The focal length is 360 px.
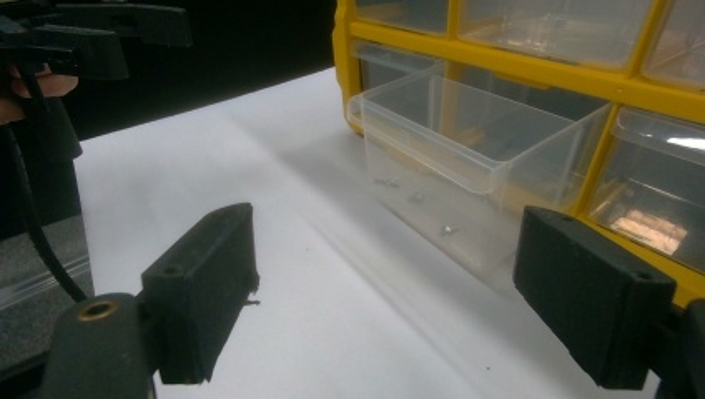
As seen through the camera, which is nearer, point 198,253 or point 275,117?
point 198,253

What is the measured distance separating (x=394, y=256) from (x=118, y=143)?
1.275 ft

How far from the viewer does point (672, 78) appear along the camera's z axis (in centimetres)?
17.0

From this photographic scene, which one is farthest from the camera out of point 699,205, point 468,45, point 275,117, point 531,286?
point 275,117

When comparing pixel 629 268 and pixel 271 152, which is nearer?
pixel 629 268

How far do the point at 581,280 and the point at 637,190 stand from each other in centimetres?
18.6

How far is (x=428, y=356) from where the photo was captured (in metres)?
0.201

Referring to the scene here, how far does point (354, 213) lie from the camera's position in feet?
1.000

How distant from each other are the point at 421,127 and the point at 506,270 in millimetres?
121

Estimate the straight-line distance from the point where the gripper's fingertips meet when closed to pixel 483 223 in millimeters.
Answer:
98

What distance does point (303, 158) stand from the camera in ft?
1.259

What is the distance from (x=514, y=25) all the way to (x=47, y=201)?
153.2 cm

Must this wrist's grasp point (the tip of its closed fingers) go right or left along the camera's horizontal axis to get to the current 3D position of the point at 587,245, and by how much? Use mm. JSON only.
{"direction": "right", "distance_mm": 40}

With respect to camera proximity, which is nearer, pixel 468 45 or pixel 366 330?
pixel 366 330

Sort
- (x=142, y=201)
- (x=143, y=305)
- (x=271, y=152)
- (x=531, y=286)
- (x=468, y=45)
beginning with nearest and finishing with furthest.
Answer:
(x=143, y=305) < (x=531, y=286) < (x=468, y=45) < (x=142, y=201) < (x=271, y=152)

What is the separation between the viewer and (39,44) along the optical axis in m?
0.190

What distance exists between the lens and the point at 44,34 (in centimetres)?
18.7

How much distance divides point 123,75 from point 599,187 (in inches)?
11.51

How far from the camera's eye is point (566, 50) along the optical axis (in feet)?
0.674

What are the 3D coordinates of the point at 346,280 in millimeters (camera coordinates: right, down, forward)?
(-3, 55, 249)

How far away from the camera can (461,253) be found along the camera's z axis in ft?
0.734

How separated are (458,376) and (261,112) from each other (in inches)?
16.02

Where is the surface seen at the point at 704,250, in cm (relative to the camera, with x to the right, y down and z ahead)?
(19.4, 2.7, 19.7)

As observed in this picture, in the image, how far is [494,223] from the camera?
0.622ft

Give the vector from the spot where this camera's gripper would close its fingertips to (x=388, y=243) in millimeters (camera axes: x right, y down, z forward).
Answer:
(19, 24, 162)

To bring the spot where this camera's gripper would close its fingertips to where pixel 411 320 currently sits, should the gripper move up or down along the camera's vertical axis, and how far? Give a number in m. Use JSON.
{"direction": "down", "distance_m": 0.065}

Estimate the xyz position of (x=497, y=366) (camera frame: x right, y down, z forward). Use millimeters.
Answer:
(79, 90, 194)
